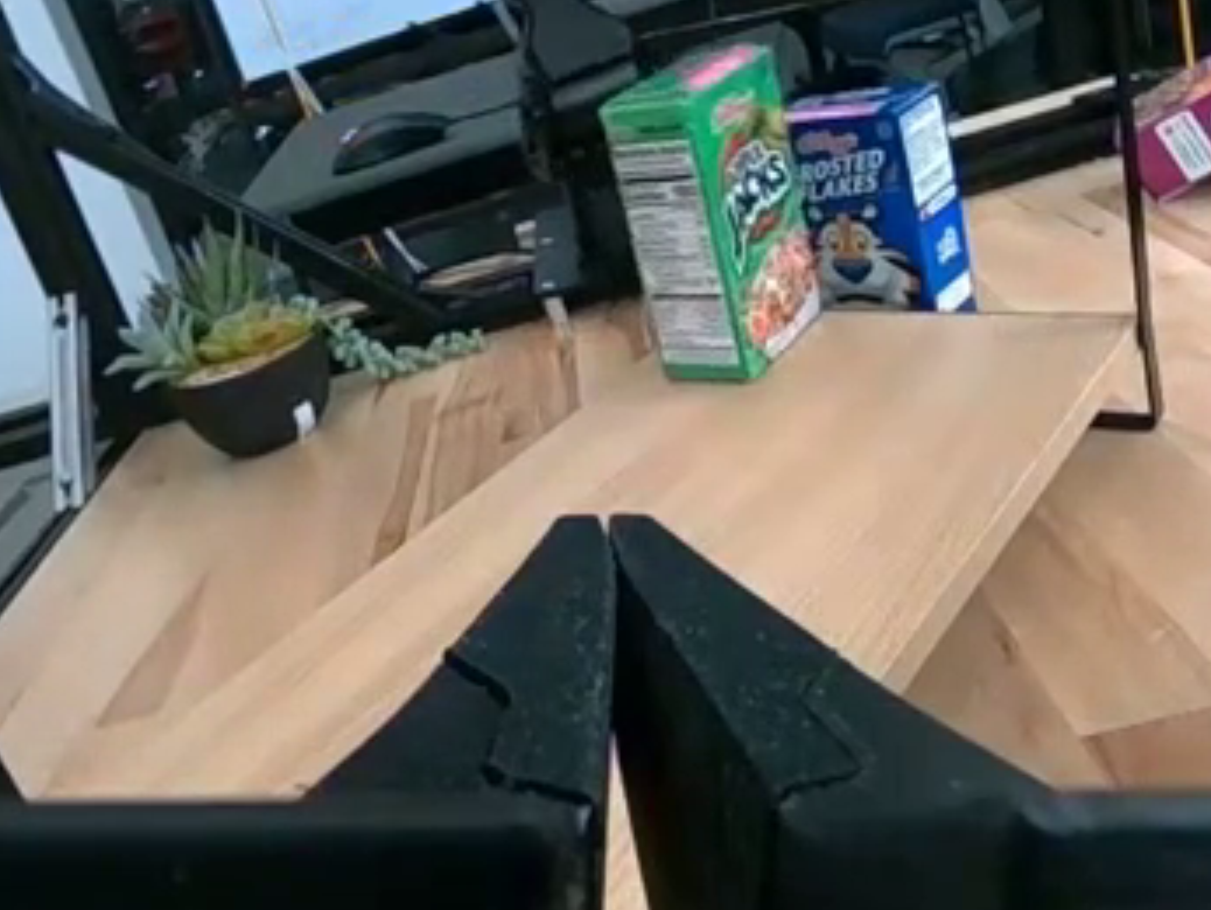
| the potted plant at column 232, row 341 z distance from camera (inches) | 26.7 |
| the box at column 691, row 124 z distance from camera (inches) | 17.0 |
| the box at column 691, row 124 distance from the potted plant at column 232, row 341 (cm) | 34.7 |
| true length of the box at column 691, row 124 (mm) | 128 |
